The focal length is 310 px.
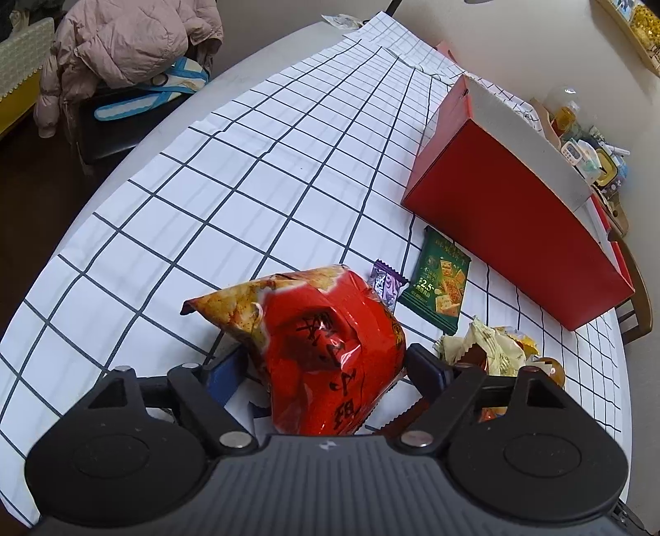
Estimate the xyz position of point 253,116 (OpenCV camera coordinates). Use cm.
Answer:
(-7.2, -15.4, 26.6)

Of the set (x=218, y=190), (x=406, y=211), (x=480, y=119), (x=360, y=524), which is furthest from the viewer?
(x=480, y=119)

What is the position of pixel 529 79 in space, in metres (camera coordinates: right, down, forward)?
(0.745, -0.723, 0.787)

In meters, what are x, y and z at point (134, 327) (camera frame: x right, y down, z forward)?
(-0.103, 0.028, 0.141)

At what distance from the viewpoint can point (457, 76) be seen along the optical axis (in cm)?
70.9

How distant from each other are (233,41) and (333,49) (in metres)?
0.746

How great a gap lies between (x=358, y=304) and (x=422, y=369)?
38 mm

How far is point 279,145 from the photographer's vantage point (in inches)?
10.08

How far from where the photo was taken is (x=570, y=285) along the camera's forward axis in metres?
0.246

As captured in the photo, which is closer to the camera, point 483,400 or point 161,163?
point 483,400

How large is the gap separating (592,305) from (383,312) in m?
0.295

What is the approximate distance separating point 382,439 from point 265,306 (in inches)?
2.83

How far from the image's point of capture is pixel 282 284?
4.72 inches

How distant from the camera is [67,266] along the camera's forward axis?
0.137m

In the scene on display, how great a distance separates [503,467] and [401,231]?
22.4 centimetres

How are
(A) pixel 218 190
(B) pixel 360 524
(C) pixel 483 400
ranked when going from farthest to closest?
(A) pixel 218 190
(C) pixel 483 400
(B) pixel 360 524

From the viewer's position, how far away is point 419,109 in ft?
1.428

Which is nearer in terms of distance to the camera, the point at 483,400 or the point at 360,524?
the point at 360,524

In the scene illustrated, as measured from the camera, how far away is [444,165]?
0.224m

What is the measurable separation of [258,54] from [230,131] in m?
0.223

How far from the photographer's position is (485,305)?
252 millimetres

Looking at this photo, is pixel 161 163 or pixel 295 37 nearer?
pixel 161 163

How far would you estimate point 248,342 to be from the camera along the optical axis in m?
0.120
